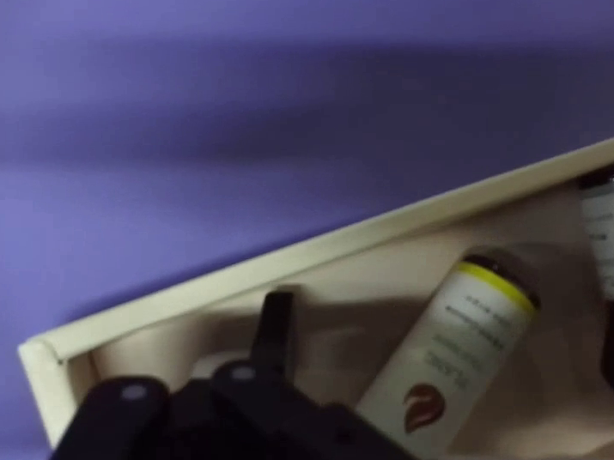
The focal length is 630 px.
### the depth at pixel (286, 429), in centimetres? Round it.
9 cm

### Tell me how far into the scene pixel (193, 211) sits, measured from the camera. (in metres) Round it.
0.17 m

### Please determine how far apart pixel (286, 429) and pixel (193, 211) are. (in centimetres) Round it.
9 cm

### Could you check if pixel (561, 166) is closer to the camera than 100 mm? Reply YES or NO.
NO

